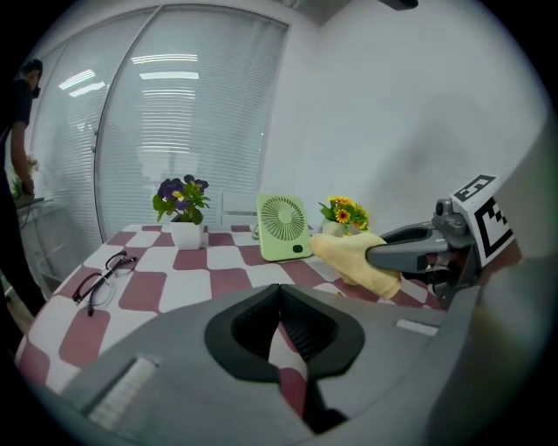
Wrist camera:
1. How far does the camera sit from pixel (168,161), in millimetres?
544
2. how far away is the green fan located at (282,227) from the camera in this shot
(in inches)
12
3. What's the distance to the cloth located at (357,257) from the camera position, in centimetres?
16
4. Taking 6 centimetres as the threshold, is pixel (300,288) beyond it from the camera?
yes
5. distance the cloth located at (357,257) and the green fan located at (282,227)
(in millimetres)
171
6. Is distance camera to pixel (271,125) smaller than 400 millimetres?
no
